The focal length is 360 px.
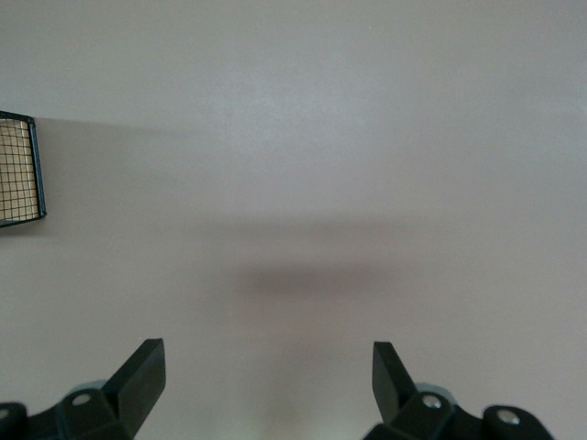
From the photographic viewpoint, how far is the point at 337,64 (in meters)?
0.525

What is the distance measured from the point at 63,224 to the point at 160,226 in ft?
0.518

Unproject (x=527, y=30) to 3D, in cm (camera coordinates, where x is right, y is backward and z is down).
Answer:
(34.1, -51.7, -28.1)

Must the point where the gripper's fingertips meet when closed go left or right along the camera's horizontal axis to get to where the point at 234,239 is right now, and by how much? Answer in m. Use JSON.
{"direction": "left", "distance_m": 0.088}

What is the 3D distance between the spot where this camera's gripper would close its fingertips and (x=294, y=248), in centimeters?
41.0

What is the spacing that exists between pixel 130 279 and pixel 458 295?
1.782 ft

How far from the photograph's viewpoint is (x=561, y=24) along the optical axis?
20.29 inches

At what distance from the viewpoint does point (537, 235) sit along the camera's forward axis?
1.869 ft

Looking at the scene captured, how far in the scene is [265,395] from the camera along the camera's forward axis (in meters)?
0.619

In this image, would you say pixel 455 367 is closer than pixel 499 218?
No

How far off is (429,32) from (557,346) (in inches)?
22.04

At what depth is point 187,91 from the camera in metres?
0.532

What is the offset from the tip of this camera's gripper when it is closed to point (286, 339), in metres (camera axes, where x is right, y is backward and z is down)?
(-0.005, -0.437, 0.141)

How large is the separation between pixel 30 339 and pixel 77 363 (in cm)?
8.7

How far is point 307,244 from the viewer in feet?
1.876

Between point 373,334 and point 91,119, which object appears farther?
point 373,334

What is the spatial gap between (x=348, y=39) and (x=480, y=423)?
1.740 ft

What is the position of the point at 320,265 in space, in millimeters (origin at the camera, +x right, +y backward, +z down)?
(40, -578, 71)

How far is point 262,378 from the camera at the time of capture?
24.15 inches

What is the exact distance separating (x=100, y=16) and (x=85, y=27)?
2.7 centimetres

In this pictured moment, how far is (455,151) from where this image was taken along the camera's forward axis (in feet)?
1.795

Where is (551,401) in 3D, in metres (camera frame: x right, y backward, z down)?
(0.453, -0.623, 0.320)

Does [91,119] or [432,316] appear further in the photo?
[432,316]

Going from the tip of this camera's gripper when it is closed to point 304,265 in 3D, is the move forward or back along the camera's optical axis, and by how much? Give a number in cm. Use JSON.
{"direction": "forward", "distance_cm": 41.4}

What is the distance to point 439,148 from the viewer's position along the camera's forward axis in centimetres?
54.6
